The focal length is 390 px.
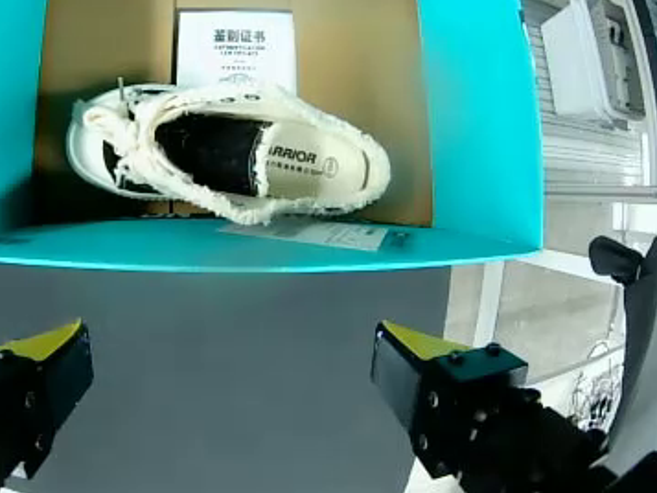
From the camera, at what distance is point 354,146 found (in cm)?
30.5

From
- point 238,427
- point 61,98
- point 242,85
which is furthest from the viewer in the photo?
point 238,427

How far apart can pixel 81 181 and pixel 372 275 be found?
287 millimetres

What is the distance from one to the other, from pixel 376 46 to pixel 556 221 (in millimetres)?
1282

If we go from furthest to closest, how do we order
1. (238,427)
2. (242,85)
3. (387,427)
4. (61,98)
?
(387,427) → (238,427) → (61,98) → (242,85)

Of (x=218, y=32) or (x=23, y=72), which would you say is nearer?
(x=23, y=72)

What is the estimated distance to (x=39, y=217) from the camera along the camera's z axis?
28.5cm

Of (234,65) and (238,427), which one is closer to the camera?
(234,65)

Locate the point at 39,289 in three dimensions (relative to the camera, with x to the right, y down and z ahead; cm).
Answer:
(-27.5, 5.2, 30.0)

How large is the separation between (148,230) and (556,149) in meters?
1.464

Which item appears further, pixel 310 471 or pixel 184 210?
pixel 310 471

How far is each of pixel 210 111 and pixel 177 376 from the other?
0.830 feet

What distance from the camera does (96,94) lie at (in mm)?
286

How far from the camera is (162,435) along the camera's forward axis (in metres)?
0.353

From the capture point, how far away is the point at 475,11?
0.859 ft

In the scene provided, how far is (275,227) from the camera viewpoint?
0.940 feet

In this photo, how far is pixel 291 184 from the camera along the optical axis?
311 mm

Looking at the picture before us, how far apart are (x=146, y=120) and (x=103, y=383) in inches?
10.70

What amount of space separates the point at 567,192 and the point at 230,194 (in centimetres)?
145.7

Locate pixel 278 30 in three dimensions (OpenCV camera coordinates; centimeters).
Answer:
(-3.9, -20.1, 32.1)

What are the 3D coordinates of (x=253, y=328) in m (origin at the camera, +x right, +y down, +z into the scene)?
(-0.069, 0.078, 0.357)

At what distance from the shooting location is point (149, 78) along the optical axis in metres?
0.299

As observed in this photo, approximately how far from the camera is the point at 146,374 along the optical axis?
339 mm
